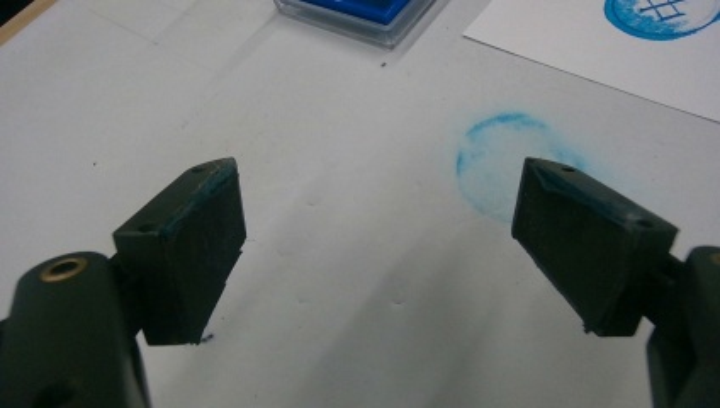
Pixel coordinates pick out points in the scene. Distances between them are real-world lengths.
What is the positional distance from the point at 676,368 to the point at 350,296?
9.1 centimetres

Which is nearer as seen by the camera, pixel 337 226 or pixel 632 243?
pixel 632 243

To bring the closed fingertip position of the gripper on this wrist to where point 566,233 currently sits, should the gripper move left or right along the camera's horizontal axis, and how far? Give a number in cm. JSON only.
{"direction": "right", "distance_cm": 3.6}

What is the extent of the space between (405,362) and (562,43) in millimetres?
150

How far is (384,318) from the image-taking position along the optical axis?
0.415ft

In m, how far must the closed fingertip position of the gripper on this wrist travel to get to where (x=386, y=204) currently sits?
0.03

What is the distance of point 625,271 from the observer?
0.228 feet

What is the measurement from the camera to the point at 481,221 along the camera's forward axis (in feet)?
0.44

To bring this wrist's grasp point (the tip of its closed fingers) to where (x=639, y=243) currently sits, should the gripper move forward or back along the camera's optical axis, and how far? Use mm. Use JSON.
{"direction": "back", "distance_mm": 45}

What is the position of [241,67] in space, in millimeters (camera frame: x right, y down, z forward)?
(-66, -78, 209)

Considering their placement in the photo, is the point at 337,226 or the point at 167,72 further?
the point at 167,72

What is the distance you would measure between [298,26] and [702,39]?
188 millimetres

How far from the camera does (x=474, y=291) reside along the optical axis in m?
0.12

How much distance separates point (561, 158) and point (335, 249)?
92 millimetres

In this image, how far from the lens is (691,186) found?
121 mm

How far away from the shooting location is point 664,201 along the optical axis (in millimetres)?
121

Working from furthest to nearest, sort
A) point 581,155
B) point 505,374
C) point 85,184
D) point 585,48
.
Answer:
point 85,184 → point 585,48 → point 581,155 → point 505,374

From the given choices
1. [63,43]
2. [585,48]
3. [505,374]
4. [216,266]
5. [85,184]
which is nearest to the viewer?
[216,266]

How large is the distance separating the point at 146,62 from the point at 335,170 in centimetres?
16.7

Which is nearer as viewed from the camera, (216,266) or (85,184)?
(216,266)

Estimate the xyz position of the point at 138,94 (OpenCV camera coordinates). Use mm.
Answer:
(-134, -66, 222)

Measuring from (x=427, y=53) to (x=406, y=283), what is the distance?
11.3cm

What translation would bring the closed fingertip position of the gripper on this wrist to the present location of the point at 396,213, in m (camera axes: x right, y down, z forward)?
(0.004, -0.003, 0.031)

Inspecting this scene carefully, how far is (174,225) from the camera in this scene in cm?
7.0

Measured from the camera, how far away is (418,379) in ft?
0.38

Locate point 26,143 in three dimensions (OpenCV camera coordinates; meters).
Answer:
(-0.208, -0.037, 0.228)

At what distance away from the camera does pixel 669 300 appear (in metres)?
0.07
